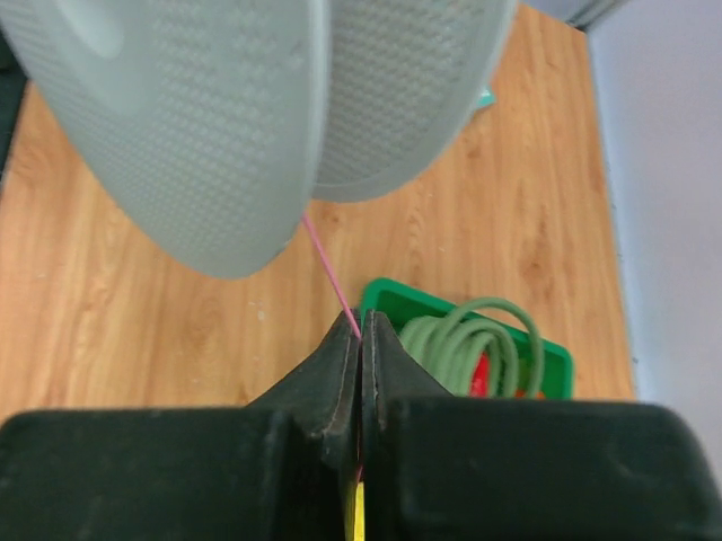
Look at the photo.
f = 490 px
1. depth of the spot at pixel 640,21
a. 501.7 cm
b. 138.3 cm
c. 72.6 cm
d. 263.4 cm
c. 72.6 cm
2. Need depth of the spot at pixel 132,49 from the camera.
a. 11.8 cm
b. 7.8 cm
a. 11.8 cm
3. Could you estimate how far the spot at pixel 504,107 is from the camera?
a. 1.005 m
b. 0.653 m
b. 0.653 m
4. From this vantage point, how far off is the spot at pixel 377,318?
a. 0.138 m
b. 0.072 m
a. 0.138 m
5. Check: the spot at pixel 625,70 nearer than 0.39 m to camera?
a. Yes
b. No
b. No
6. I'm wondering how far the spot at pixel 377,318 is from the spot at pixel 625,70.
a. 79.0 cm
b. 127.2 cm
a. 79.0 cm
